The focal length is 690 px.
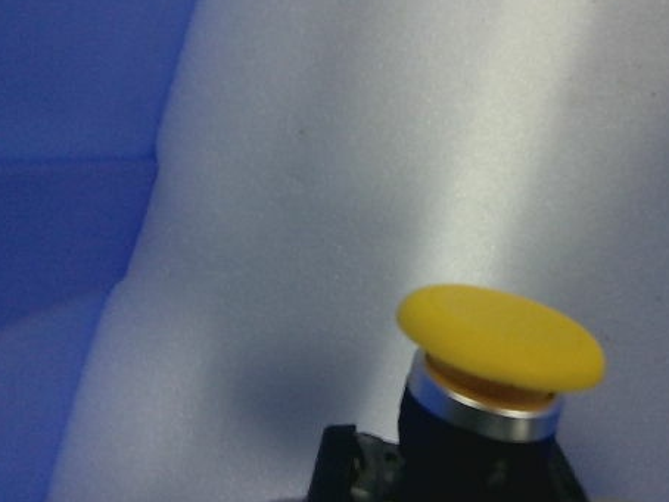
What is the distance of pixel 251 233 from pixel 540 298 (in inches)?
3.07

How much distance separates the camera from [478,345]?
13.5 centimetres

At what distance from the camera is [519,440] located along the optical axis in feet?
0.42

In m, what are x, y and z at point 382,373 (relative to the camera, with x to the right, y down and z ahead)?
(0.013, 0.032, 0.183)

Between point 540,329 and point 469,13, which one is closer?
point 540,329

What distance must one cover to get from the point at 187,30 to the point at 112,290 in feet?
0.23

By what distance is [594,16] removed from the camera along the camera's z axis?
0.17 m

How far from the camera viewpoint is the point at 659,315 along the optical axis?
0.582ft

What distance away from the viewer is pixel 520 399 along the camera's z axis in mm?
133

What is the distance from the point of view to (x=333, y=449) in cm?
14.8

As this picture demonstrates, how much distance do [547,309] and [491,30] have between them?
7.2cm

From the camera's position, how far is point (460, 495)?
5.10 inches

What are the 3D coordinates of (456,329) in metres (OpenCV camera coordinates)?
(0.025, 0.016, 0.139)

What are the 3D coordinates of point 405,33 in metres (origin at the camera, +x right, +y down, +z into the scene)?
(0.018, -0.056, 0.173)

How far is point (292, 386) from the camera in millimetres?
185

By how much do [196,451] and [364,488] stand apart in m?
0.07

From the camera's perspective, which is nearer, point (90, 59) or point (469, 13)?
point (90, 59)

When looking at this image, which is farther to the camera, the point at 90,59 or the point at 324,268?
the point at 324,268

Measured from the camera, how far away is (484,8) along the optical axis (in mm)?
171

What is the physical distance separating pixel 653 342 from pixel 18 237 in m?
0.15
